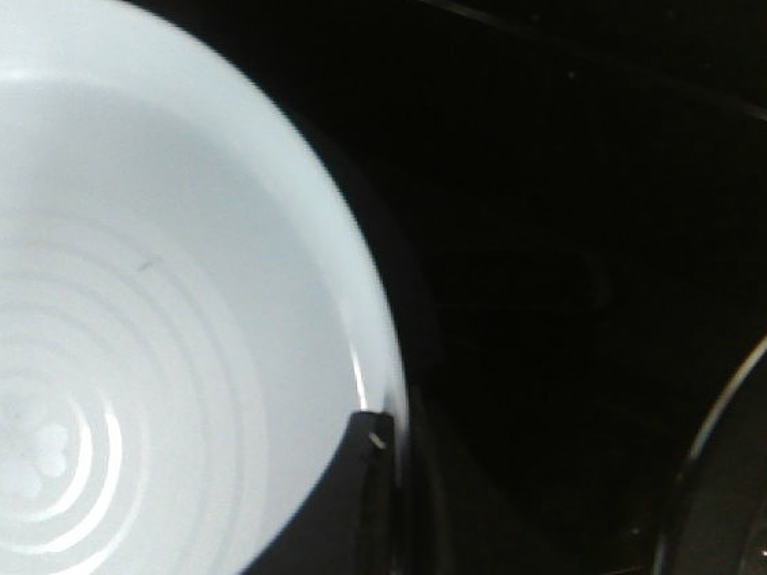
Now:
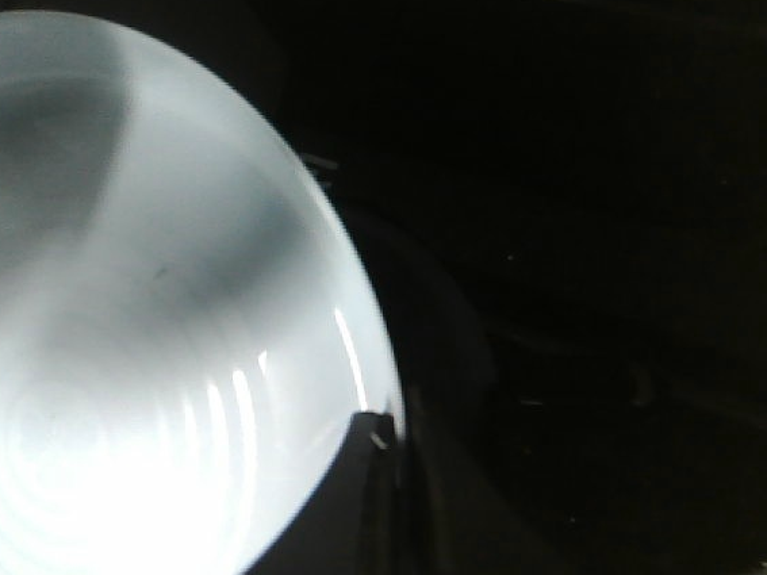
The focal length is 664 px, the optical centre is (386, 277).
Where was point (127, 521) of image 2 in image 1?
out of view
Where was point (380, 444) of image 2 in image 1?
on the gripper
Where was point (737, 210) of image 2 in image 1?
out of view
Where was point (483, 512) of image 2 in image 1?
on the gripper
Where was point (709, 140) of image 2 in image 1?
out of view
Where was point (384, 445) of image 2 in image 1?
on the gripper
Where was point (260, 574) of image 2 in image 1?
on the gripper
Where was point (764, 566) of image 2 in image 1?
out of view
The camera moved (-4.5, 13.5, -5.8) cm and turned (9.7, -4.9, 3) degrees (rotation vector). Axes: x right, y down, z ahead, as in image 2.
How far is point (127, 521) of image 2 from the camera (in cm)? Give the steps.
Match in image 1: out of view, so can't triangulate
Depth by eye ≈ 13.8 cm
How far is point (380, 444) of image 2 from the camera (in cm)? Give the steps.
Match in image 1: it moves with the camera, so can't triangulate
Depth by eye ≈ 9.9 cm
